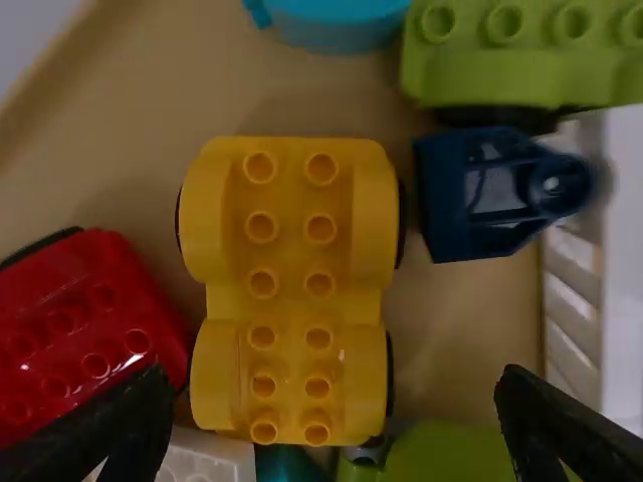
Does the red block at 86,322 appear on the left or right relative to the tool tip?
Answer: left
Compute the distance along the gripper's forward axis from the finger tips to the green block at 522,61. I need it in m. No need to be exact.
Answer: 0.04 m
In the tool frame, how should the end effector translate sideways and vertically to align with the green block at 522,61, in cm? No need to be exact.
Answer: right 5 cm, up 7 cm
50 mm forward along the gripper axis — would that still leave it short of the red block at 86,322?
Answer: no
